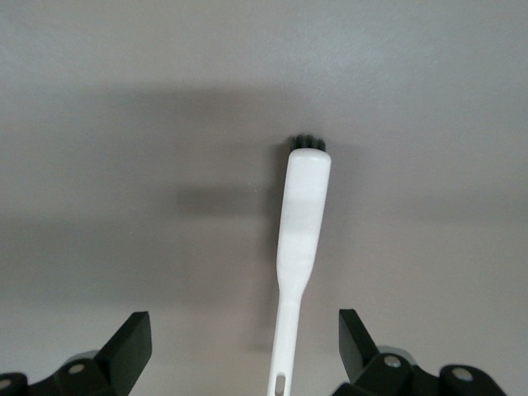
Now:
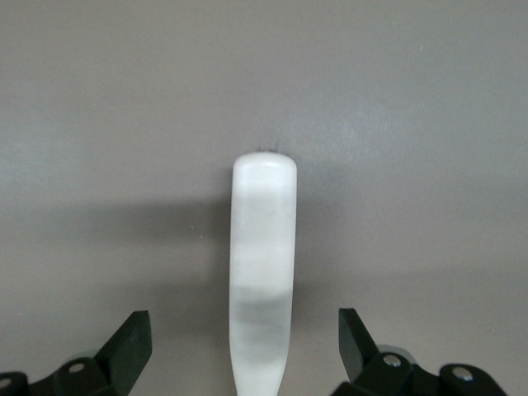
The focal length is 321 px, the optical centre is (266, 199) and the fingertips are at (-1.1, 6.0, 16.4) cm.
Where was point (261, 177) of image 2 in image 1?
[306, 170]
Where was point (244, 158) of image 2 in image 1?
[296, 149]
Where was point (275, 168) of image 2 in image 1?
[316, 162]
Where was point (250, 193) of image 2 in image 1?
[297, 186]
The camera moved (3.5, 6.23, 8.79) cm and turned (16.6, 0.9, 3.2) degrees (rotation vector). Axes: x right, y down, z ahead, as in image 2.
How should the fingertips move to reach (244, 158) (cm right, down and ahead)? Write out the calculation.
In image 1: (296, 149)
Lens distortion: small
Without the rotation = (296, 149) rotated by (-16.6, -0.9, -3.2) degrees = (291, 241)
Parallax in y = 241 - 158 = 83 px
Pixels from centre = 241 - 199 = 42 px
Depth = (focal length * move down - pixels from centre * move ahead) / parallax = (321 * 6.23 - 42 * 8.79) / 83 = (1999.83 - 369.18) / 83 = 1630.65 / 83 = 19.6 cm
Right of the camera = (x - centre x) * depth / focal length = (244 - 266) * 19.6 / 321 = -1.3 cm
Down from the camera = (y - centre y) * depth / focal length = (158 - 199) * 19.6 / 321 = -2.5 cm
Offset = (right, down, depth) - fingertips = (-1.3, -2.5, 19.6) - (-1.1, 6.0, 16.4) = (-0.2, -8.5, 3.2) cm
Would closing now pinch that exact spot? no
